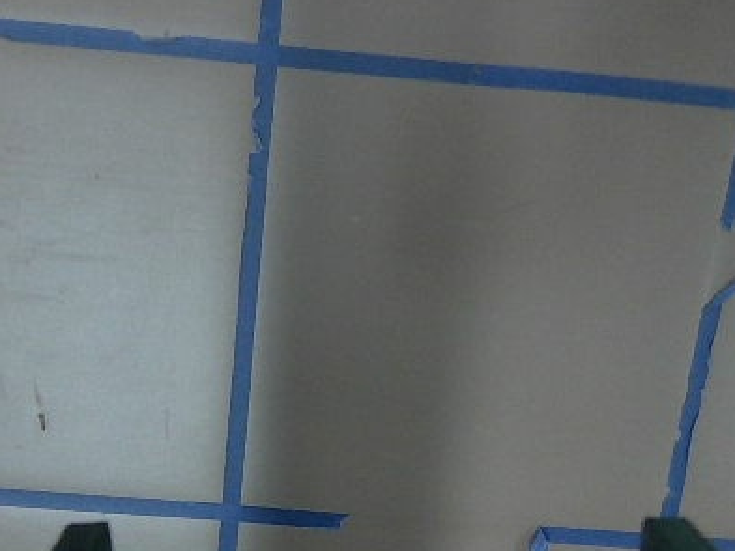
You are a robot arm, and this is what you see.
1. What's the spatial distance between the spot at pixel <202, 200> and the spot at pixel <296, 53>? Answer in cm. Tell me briefly.
8.3 centimeters
2. Distance of the spot at pixel <186, 339> from camera < 20 centimeters?
No
3. What is the depth value of the spot at pixel <202, 200>? Answer in cm. Tell me briefly.
42.7 centimeters from the camera.
4. Camera distance of the spot at pixel <296, 53>? Answer in cm. Tell me briefly.
Around 42.0 centimeters.
5. Now find how far the spot at pixel <45, 245> is from the spot at pixel <704, 193>. Answer in cm. Answer in a sentence.
I get 32.7 centimeters.
6. Tell me the distance between the camera and the spot at pixel <45, 245>. Answer in cm. Tell me briefly.
Estimated at 42.3 centimeters.
7. How far does the spot at pixel <513, 350> lie from the point of view of this shot? Answer in cm. Tell me briefly.
Roughly 45.6 centimeters from the viewpoint.
8. Give me the range from the camera to the spot at pixel <2, 434>. Answer in cm. Tell me briefly.
Somewhere near 43.8 centimeters.
